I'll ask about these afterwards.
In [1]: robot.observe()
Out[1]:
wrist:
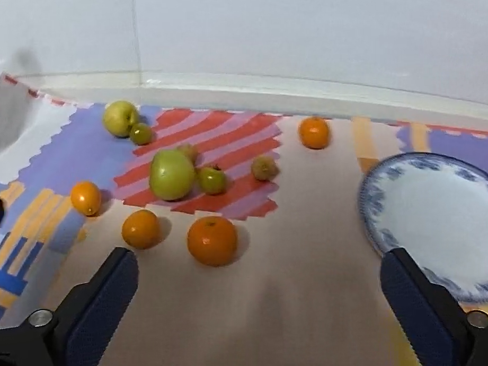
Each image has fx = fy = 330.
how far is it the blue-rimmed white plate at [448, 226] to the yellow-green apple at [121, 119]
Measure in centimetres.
40.3

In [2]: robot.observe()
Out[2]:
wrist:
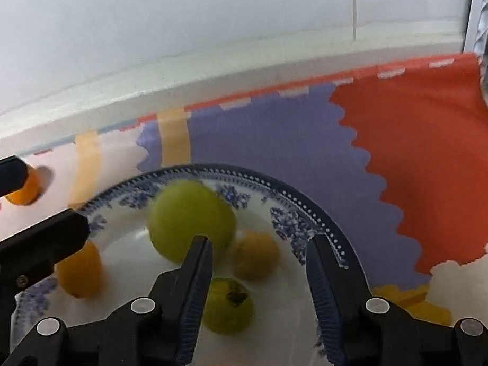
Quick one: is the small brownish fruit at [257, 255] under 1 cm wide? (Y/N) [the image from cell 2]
N

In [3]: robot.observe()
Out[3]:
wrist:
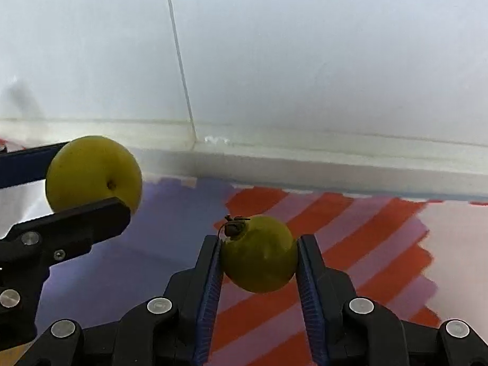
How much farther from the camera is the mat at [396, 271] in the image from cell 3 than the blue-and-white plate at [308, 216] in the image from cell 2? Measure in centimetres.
3.2

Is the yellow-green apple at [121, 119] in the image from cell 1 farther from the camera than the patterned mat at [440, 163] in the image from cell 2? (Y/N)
Y

